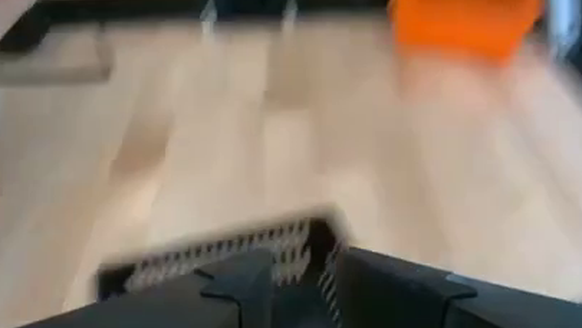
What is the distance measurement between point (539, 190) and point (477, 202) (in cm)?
5.7

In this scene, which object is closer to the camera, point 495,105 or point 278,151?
point 278,151

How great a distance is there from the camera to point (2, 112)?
48.2 centimetres

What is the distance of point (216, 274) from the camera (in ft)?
0.24

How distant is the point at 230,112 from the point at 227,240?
220 mm

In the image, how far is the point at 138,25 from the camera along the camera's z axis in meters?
0.64

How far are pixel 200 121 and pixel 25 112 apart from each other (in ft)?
0.64

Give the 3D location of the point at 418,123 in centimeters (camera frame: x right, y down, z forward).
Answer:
(12.5, -3.9, 47.0)

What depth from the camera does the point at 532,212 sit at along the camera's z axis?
382 mm

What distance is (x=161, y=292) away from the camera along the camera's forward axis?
6.2 cm

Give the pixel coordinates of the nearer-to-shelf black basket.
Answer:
[214,253]

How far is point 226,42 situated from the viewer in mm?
596

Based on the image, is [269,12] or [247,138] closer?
[247,138]

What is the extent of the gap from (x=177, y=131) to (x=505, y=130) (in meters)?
0.32

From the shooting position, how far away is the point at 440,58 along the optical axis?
0.56 m

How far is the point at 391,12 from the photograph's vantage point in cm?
65.6

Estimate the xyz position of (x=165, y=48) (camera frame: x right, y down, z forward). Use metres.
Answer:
(-0.159, -0.145, 0.588)

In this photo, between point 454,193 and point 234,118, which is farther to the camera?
point 234,118
